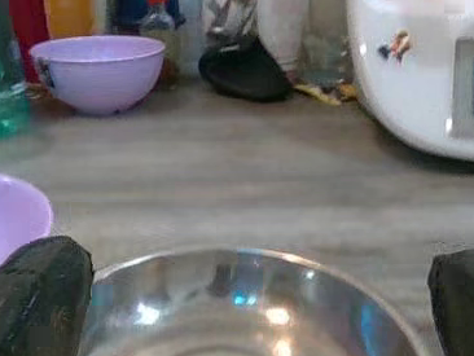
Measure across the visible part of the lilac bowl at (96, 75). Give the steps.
Physical span ≈ 12.1 cm
Edge pixels: (41, 79), (160, 72)
Span in pixels = √((160 - 41)² + (79 - 72)²) = 119 px
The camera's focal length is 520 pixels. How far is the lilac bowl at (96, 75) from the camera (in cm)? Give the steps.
Distance = focal length × physical span / span in pixels = 520 × 12.1 / 119 = 52.9 cm
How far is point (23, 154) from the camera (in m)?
0.458
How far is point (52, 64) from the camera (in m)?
0.510
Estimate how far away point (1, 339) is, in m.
0.065
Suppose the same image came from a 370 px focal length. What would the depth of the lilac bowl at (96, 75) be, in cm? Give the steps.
Distance = focal length × physical span / span in pixels = 370 × 12.1 / 119 = 37.6 cm
